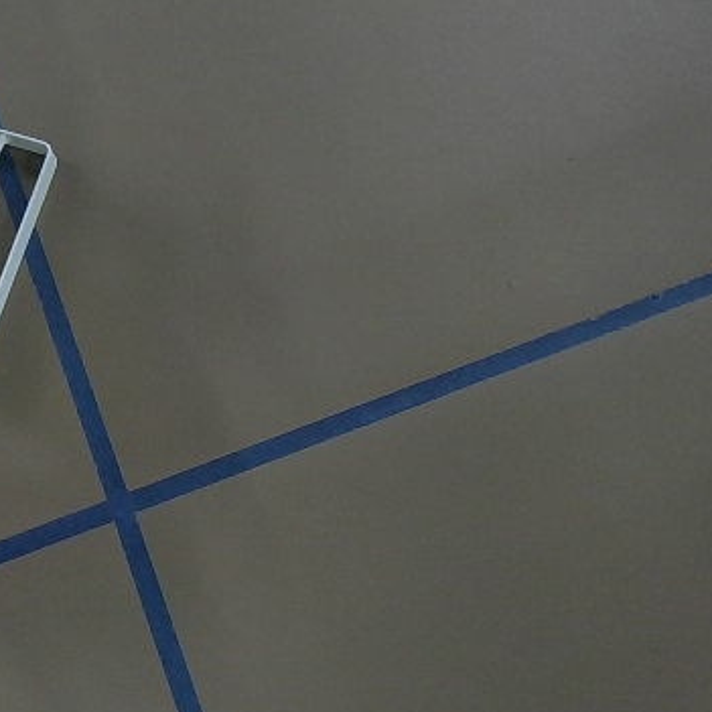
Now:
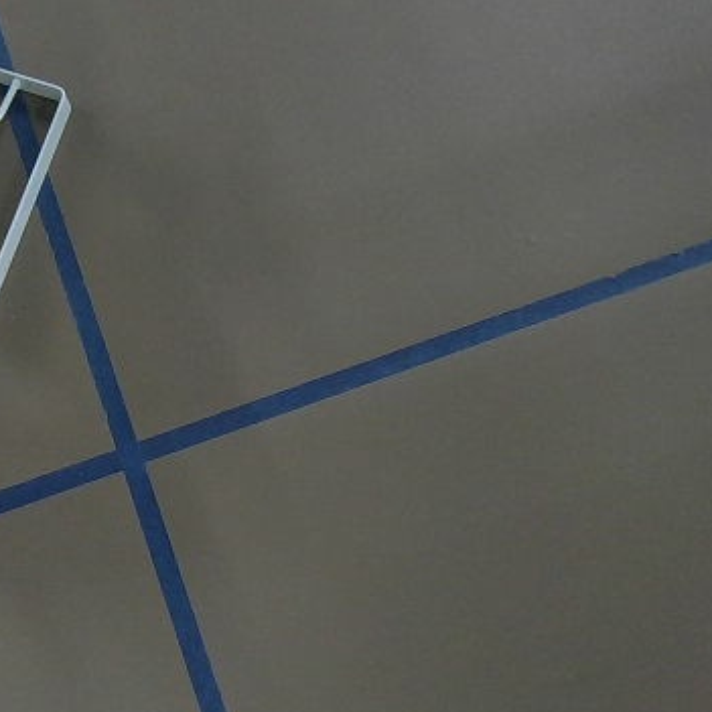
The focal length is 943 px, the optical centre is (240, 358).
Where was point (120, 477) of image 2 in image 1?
[111, 528]
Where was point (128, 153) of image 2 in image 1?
[114, 205]
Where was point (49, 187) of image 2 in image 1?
[37, 240]
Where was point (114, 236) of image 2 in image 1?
[102, 288]
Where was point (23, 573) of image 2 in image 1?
[16, 624]
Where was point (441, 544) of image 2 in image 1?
[429, 589]
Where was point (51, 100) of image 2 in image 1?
[38, 154]
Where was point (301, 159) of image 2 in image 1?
[284, 208]
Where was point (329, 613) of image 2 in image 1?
[319, 659]
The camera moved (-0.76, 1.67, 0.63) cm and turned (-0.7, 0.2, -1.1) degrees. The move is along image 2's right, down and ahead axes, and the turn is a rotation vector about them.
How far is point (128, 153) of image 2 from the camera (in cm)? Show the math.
Match in image 1: (114, 205)
Lens distortion: small
With the camera's turn undone = (114, 205) rotated by (0.7, -0.2, 1.1) degrees = (113, 191)
Parallax in y = 191 − 153 = 38 px
Pixels from centre = 191 − 358 = -167 px
Depth = (focal length × move down − pixels from centre × move ahead) ÷ parallax = (943 × 1.67 − (-167) × 0.63) ÷ 38 = (1574.81 − (-105.21)) ÷ 38 = 1680.02 ÷ 38 = 44.2 cm
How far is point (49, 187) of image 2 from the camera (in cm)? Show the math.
Match in image 1: (37, 240)
Lens distortion: small
With the camera's turn undone = (37, 240) rotated by (0.7, -0.2, 1.1) degrees = (36, 224)
Parallax in y = 224 − 187 = 37 px
Pixels from centre = 224 − 358 = -134 px
Depth = (focal length × move down − pixels from centre × move ahead) ÷ parallax = (943 × 1.67 − (-134) × 0.63) ÷ 37 = (1574.81 − (-84.42)) ÷ 37 = 1659.23 ÷ 37 = 44.8 cm
